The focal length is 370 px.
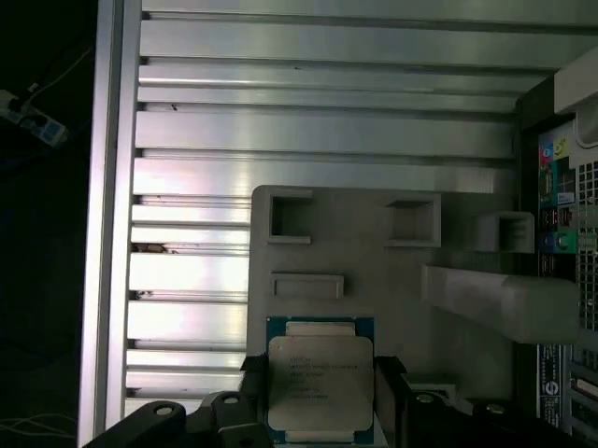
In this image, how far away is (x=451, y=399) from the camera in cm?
27.3

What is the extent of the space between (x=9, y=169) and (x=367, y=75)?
1170 mm

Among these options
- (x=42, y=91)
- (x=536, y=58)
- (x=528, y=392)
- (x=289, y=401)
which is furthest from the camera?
(x=42, y=91)

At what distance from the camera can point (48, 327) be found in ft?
3.591

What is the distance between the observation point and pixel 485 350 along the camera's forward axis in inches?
11.77

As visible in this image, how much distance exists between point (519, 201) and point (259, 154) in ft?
0.711

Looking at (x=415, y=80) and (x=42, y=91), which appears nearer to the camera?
(x=415, y=80)

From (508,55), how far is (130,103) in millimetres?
327

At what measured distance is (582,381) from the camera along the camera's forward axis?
0.858 ft

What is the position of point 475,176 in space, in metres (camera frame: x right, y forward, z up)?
(0.149, 0.311, 0.044)

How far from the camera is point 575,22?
0.317 metres

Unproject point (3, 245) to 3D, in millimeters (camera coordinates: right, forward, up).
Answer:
(-888, 1097, -52)

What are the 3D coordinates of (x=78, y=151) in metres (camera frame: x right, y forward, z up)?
(-0.671, 1.117, 0.235)

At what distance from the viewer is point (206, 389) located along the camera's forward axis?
11.91 inches

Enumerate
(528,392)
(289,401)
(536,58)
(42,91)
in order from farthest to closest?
1. (42,91)
2. (536,58)
3. (528,392)
4. (289,401)

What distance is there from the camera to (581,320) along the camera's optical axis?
0.811ft

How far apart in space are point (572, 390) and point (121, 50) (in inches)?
17.78

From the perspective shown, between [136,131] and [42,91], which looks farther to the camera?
[42,91]

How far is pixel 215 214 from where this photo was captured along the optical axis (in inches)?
12.12

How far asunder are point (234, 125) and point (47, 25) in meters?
1.243

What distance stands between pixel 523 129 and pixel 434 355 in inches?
7.69

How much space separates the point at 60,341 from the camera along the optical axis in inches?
43.11
